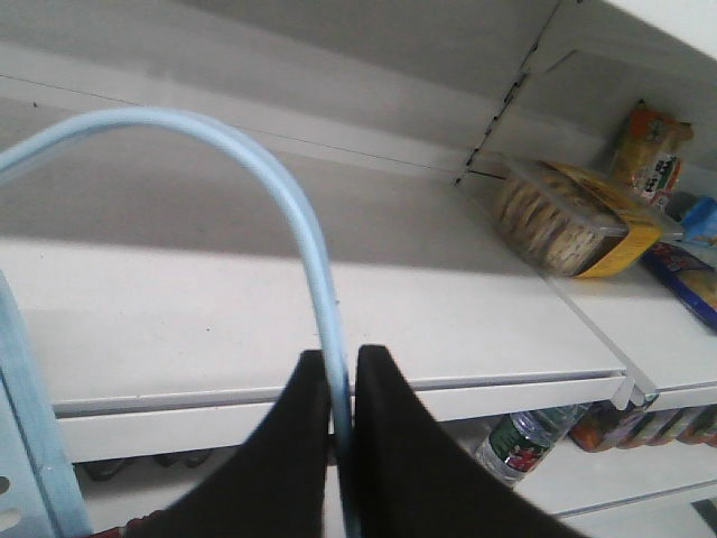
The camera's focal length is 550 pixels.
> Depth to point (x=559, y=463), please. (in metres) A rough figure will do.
about 0.85 metres
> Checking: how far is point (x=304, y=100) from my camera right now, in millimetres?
about 623 millimetres
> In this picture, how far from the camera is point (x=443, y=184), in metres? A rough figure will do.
about 0.77 metres
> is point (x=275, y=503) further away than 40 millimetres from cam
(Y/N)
Y
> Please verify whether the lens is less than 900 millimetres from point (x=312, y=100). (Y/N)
Y
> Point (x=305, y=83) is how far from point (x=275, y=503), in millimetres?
about 585 millimetres
